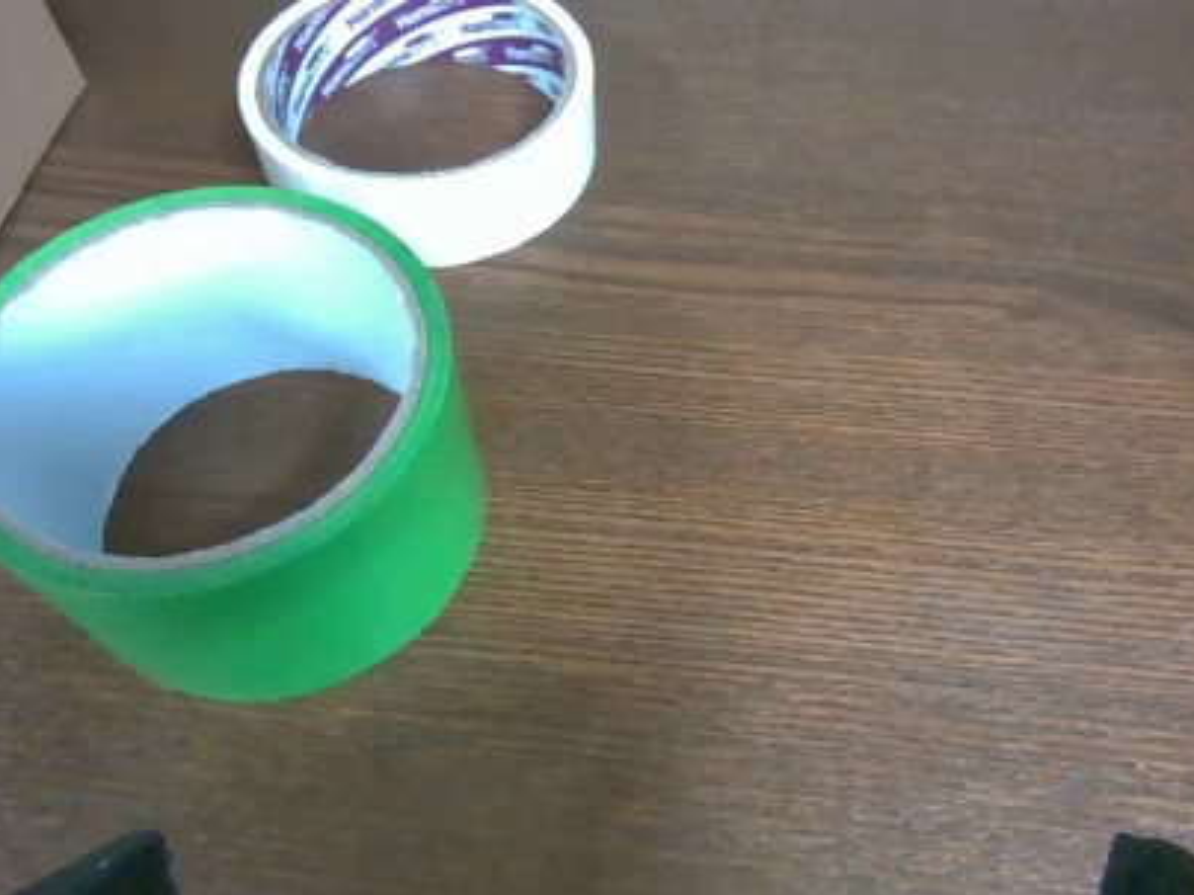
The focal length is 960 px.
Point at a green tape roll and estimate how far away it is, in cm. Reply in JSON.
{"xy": [220, 285], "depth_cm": 20.1}
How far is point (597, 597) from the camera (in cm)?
20.2
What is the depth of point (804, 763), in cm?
18.7
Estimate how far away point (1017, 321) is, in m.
0.242
